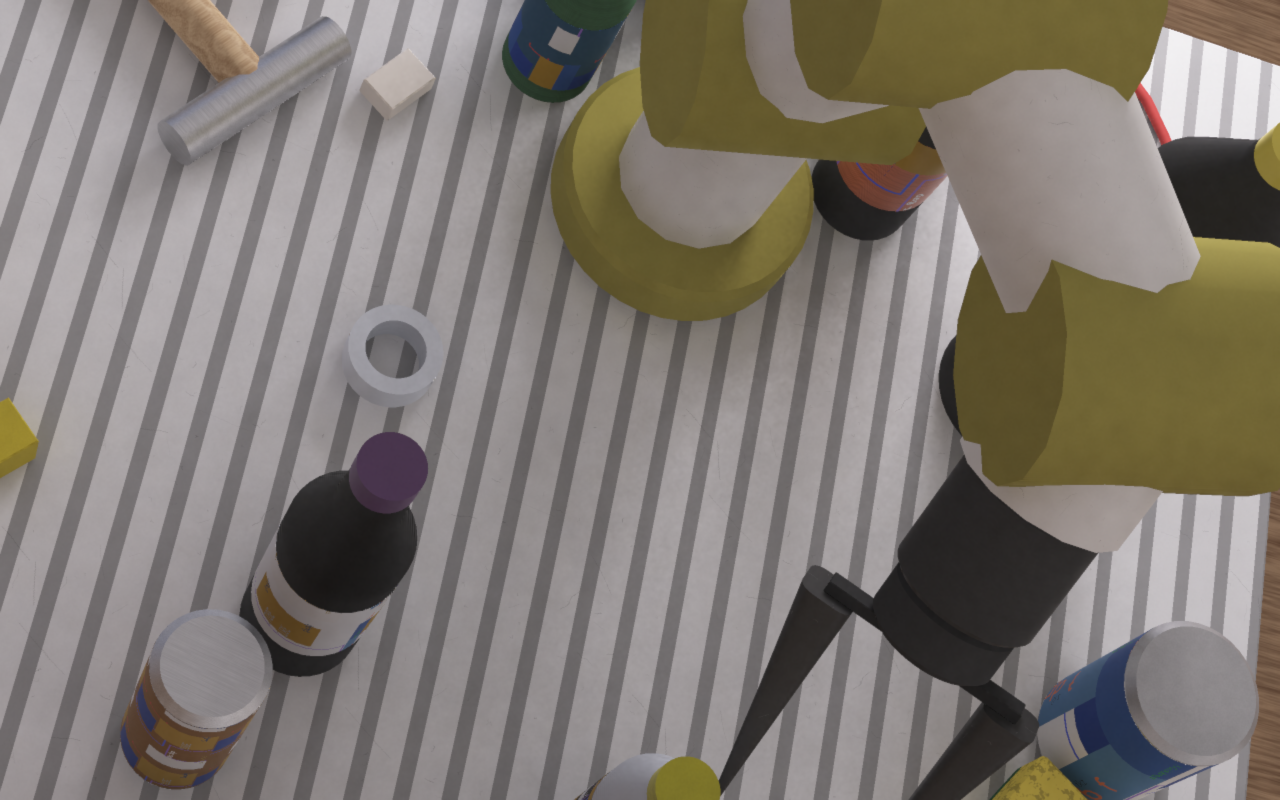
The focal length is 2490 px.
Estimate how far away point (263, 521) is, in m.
1.241
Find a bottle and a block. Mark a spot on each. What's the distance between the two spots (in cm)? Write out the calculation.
Bottle: at (337, 557), depth ≈ 107.5 cm
Block: at (397, 84), depth ≈ 133.3 cm
Offset in the image plane ≈ 23.7 cm
Depth offset = 133.3 - 107.5 = 25.8 cm
Straight-line distance = √(offset in the image plane² + depth offset²) = √(23.7² + 25.8²) = 35.0 cm
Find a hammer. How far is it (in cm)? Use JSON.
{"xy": [240, 74], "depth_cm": 129.7}
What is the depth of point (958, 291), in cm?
140.6
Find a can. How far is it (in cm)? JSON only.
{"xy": [1150, 713], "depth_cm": 122.2}
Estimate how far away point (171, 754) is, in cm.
111.6
